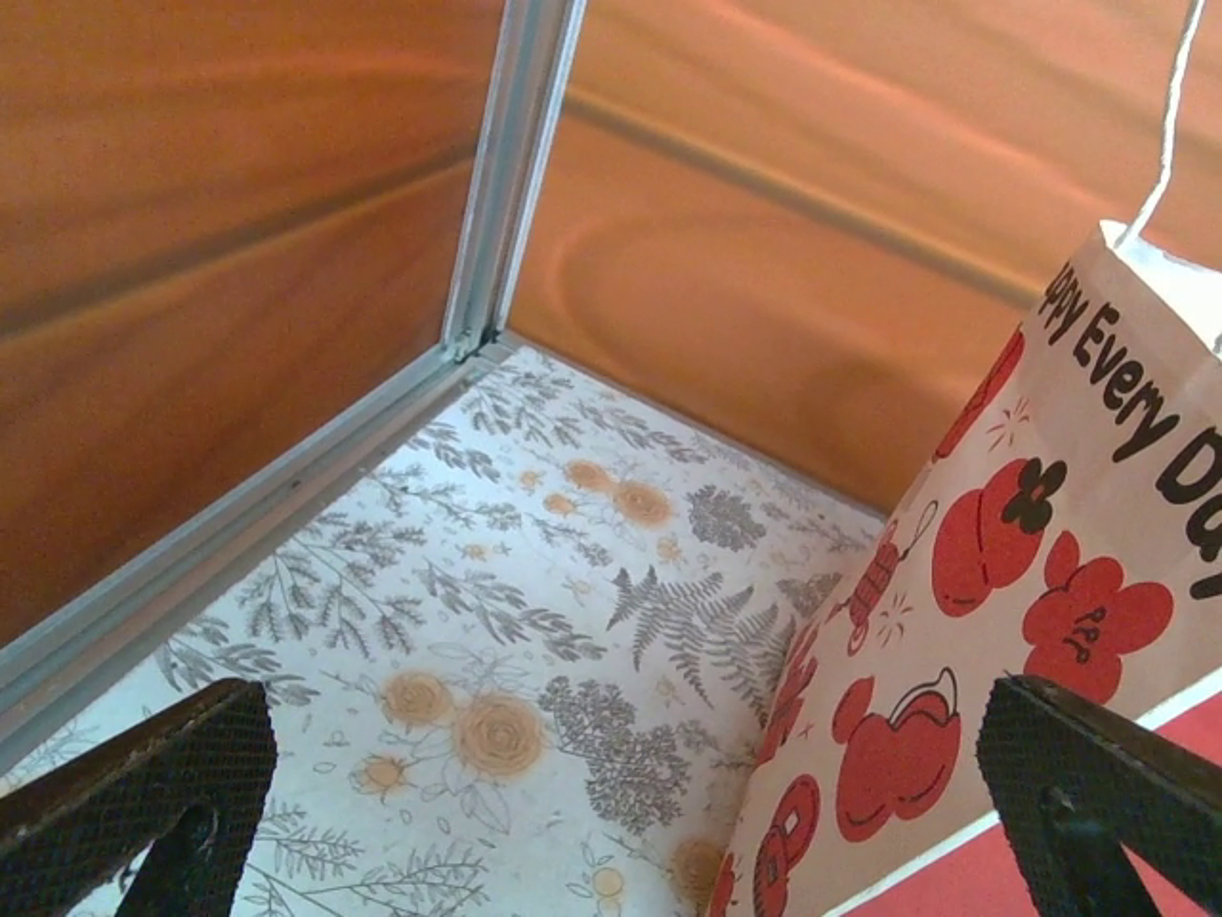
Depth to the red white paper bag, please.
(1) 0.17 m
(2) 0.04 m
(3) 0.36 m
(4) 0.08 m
(1)
